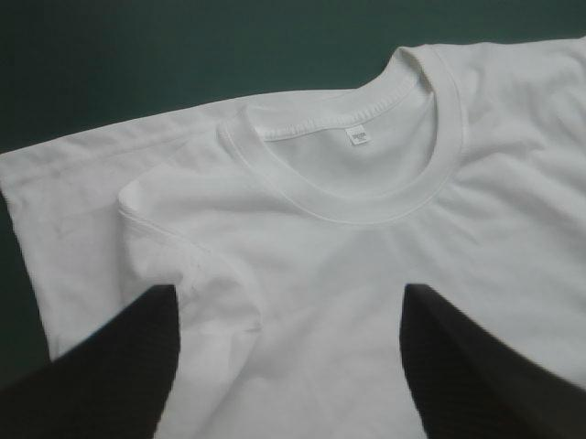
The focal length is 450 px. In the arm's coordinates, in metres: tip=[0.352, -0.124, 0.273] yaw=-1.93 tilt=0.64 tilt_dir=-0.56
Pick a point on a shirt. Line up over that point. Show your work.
Shirt: pixel (366, 273)
Spot straight below the gripper: (251, 319)
Offset right in the image ≈ 0.083 m
Offset up in the image ≈ 0.029 m
Image right, in the arm's axes = (cos(yaw), sin(yaw)) = (cos(-1.93), sin(-1.93)) = (-0.352, -0.936)
Image up, in the arm's axes = (-sin(yaw), cos(yaw)) = (0.936, -0.352)
Move = offset right × image right + offset up × image up = 0.083 × (-0.352, -0.936) + 0.029 × (0.936, -0.352) = (-0.002, -0.088) m
New position = tip + move = (0.352, -0.124) + (-0.002, -0.088) = (0.350, -0.212) m
Distance to move = √((-0.002)² + (-0.088)²) = 0.088 m
Lined up to begin with (within 0.02 m)? 0.088 ≥ 0.02, so no
